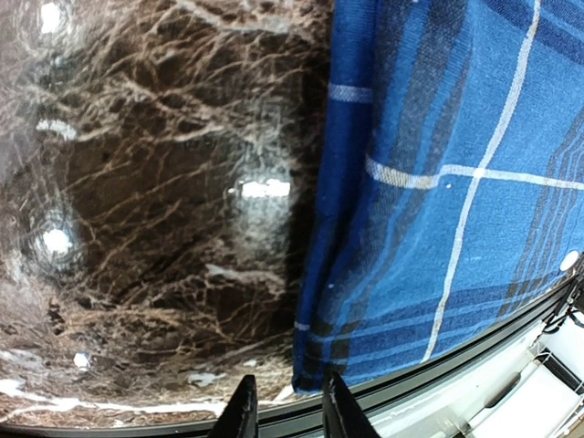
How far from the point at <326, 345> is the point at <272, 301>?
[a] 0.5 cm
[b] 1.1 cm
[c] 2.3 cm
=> [c] 2.3 cm
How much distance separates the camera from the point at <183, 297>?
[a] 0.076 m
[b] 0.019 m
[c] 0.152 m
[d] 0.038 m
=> [a] 0.076 m
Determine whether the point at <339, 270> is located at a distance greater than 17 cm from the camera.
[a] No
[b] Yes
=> [a] No
